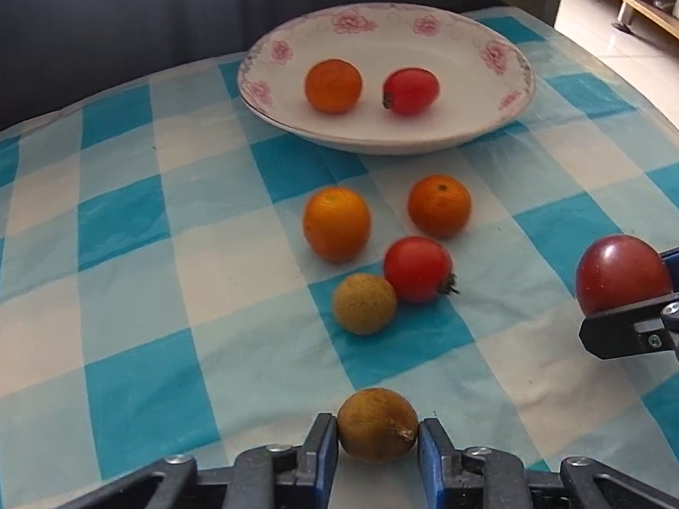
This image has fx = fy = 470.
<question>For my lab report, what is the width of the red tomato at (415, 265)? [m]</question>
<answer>Around 0.029 m across.</answer>
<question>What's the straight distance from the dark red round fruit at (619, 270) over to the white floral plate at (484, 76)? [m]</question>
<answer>Around 0.189 m.</answer>
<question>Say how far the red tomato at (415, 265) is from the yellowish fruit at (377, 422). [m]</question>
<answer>Just about 0.072 m.</answer>
